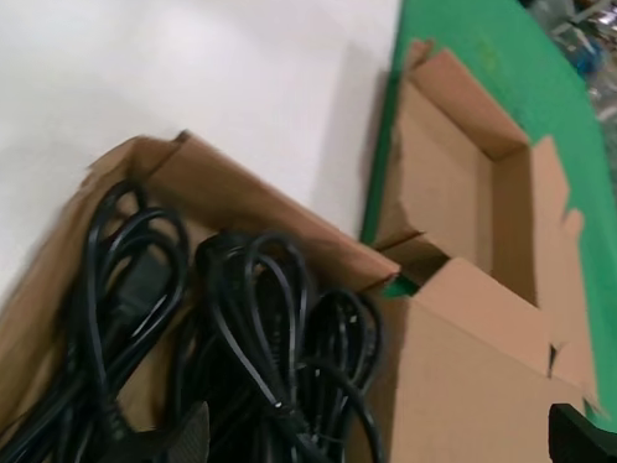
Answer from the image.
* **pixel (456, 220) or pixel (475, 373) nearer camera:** pixel (475, 373)
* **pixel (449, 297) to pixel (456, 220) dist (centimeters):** 16.3
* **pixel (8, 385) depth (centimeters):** 21.9
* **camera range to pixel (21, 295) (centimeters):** 22.2
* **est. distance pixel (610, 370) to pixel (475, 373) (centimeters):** 39.3
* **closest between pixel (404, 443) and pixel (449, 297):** pixel (404, 443)
